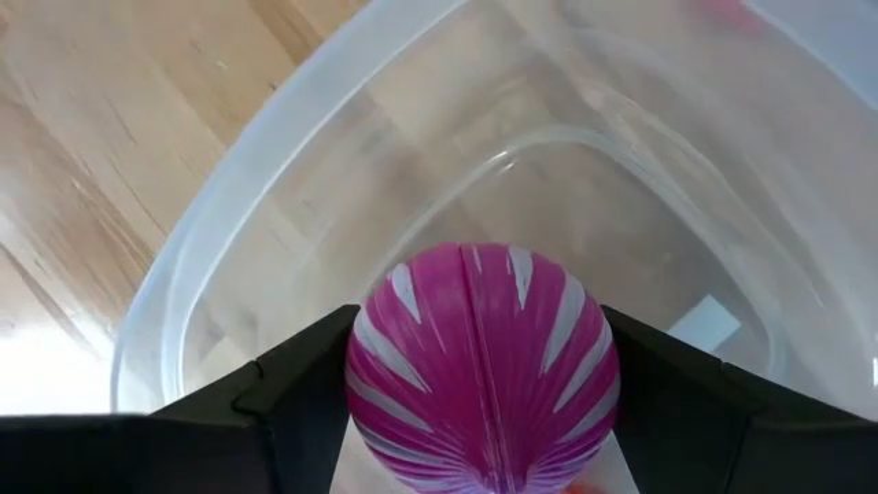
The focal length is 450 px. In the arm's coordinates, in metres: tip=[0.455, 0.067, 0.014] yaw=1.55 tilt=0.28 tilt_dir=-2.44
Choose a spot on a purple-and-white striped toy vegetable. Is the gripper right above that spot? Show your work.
Purple-and-white striped toy vegetable: at (483, 375)
Spot straight below the gripper: (483, 328)
Error right in the picture ≈ 0.004 m
Error up in the picture ≈ 0.004 m
Picture right, in the arm's axes = (cos(yaw), sin(yaw)) = (cos(1.55), sin(1.55)) = (0.021, 1.000)
Picture up, in the arm's axes = (-sin(yaw), cos(yaw)) = (-1.000, 0.021)
Move = error right × picture right + error up × picture up = 0.004 × (0.021, 1.000) + 0.004 × (-1.000, 0.021) = (-0.004, 0.004) m
Target = tip + move = (0.455, 0.067) + (-0.004, 0.004) = (0.451, 0.071) m
Distance to move = √((-0.004)² + 0.004²) = 0.006 m
Lined up (within 0.02 m)? 0.006 < 0.02, so yes
